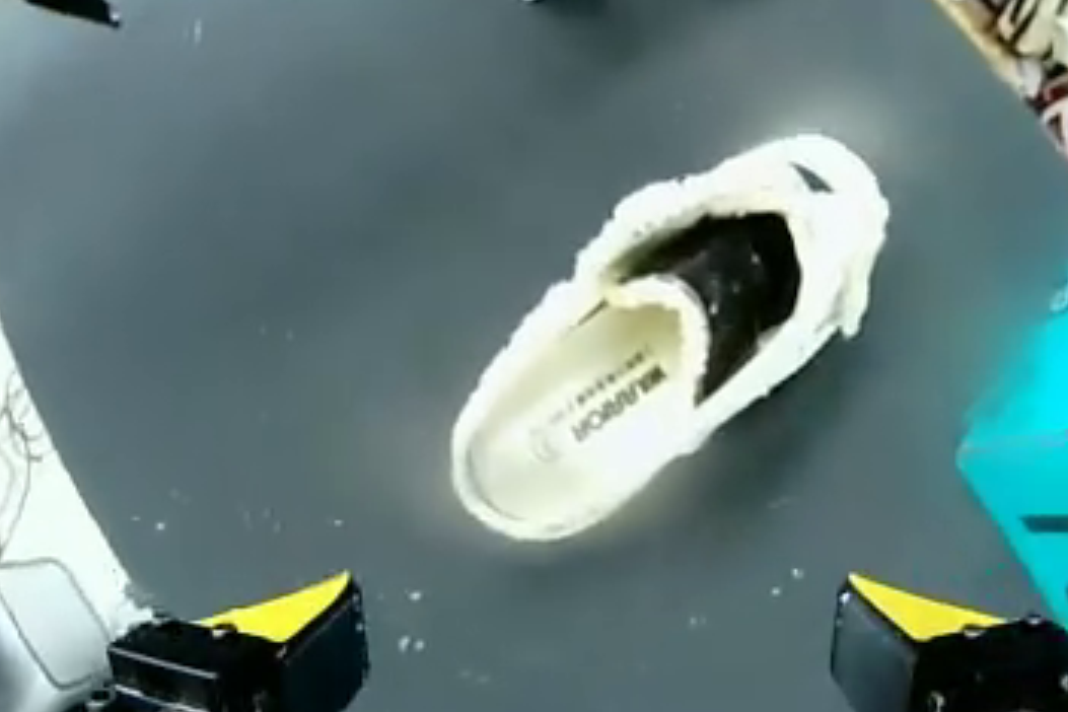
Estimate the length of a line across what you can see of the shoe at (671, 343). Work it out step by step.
Actual size ≈ 8.2 cm
Opposite edges: (593, 237), (727, 419)
Size in the image = √((727 − 593)² + (419 − 237)²) = 226 px
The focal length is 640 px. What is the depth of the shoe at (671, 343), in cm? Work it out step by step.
Depth = focal length × actual size ÷ size in the image = 640 × 8.2 ÷ 226 = 23.2 cm
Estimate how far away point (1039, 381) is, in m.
0.30
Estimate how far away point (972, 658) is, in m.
0.07
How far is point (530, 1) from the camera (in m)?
0.35
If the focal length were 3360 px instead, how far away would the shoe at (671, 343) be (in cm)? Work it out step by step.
Depth = focal length × actual size ÷ size in the image = 3360 × 8.2 ÷ 226 = 121.9 cm
